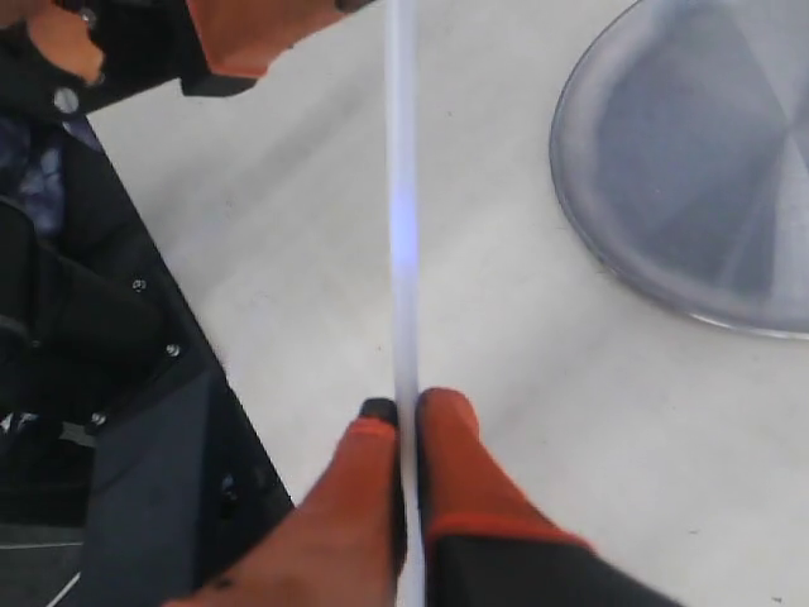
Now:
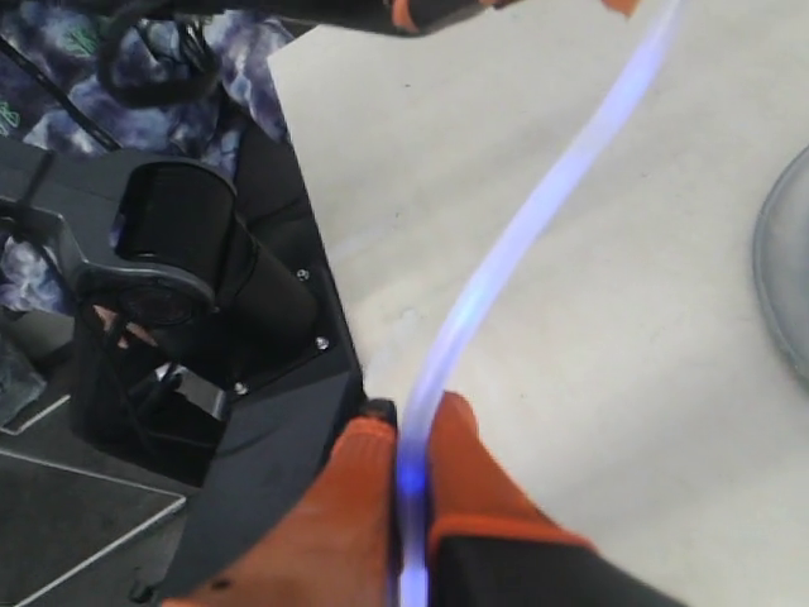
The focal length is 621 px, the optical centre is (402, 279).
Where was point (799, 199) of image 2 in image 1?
[582, 107]
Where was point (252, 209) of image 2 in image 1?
[94, 228]
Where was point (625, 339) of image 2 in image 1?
[459, 272]
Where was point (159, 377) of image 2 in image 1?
[6, 429]
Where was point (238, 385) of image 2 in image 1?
[95, 415]
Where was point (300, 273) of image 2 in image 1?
[135, 285]
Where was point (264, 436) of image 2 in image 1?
[136, 460]
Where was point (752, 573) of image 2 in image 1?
[600, 453]
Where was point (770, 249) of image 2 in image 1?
[565, 160]
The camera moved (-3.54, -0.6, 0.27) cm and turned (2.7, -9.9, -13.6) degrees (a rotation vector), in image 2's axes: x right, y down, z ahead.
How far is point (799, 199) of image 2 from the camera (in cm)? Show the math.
Same point in image 1: (582, 107)
Lens distortion: small
Corrected for the turn = (582, 107) rotated by (-2.7, 9.9, 13.6) degrees = (738, 190)
Parallax in x = 738 - 799 = -61 px
Pixels from centre = 738 - 402 = 336 px
Depth = (focal length · move right - pixels from centre · move ahead) / parallax = (621 · (-3.54) - 336 · 0.27) / (-61) = (-2198.34 - 90.72) / (-61) = -2289.06 / (-61) = 37.5 cm
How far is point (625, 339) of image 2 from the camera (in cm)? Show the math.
Same point in image 1: (459, 272)
Lens distortion: small
Corrected for the turn = (459, 272) rotated by (-2.7, 9.9, 13.6) degrees = (566, 328)
Parallax in x = 566 - 625 = -59 px
Pixels from centre = 566 - 402 = 164 px
Depth = (focal length · move right - pixels from centre · move ahead) / parallax = (621 · (-3.54) - 164 · 0.27) / (-59) = (-2198.34 - 44.28) / (-59) = -2242.62 / (-59) = 38.0 cm
